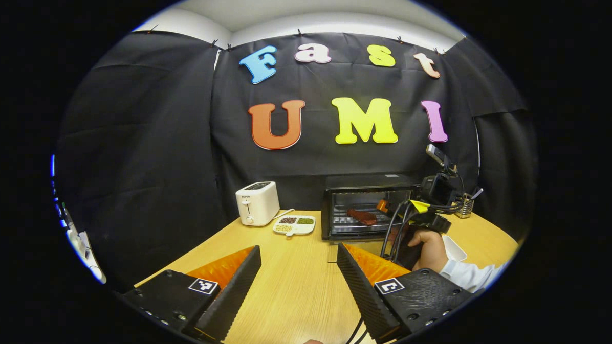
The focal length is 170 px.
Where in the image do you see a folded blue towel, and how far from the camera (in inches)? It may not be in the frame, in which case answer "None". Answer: None
Need depth of the point at column 248, row 258 from the camera. In inches, please. Answer: 4.2
What distance separates the toaster at column 257, row 202 from the camera (inches)? It may not be in the frame, in which case answer "None". Answer: 21.4
Depth to the point at column 337, row 231, please. In inches, please. Answer: 18.2
